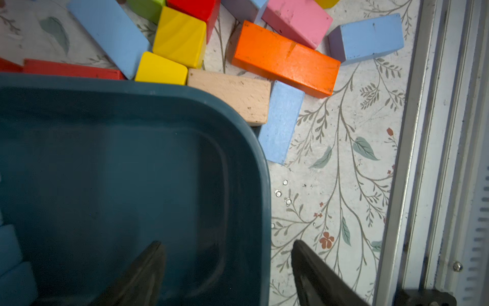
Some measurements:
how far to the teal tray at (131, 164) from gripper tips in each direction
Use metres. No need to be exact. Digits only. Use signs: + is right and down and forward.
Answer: [-0.08, -0.02, 0.05]
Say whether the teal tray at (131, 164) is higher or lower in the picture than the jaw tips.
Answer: higher
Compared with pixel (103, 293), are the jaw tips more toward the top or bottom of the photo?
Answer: top
